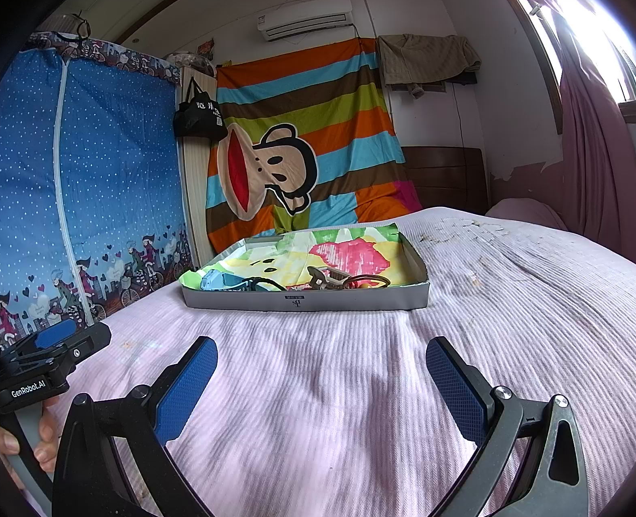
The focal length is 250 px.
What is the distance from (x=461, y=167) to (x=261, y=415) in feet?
6.01

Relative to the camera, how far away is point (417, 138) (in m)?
1.51

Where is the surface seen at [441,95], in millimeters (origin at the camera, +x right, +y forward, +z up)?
(904, 1373, 1212)

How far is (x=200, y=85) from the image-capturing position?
123.8 cm

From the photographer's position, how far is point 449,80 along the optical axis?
130.2 centimetres

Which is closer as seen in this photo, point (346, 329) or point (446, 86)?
point (346, 329)

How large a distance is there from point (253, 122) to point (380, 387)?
179.1cm

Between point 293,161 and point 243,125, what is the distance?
45.1 centimetres

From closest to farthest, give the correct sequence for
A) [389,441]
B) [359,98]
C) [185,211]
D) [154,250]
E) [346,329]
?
[389,441]
[346,329]
[154,250]
[185,211]
[359,98]

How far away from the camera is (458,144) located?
143.1 cm

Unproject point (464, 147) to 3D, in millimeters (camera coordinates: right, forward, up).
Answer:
(1038, 1417, 799)

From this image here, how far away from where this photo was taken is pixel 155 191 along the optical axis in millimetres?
964

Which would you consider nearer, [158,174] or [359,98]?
[158,174]

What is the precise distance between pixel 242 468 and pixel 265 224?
133.1cm

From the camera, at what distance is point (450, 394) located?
0.08 m

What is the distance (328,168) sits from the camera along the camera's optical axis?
1512mm

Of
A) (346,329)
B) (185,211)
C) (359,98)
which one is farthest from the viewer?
(359,98)

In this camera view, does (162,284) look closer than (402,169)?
Yes

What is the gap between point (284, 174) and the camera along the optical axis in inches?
60.55

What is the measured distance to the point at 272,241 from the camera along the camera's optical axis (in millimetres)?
540

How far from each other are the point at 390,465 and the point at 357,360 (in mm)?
103

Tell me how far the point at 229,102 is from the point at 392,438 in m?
1.96

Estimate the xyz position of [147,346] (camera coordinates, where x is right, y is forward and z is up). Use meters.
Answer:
(-0.199, 0.225, -0.100)
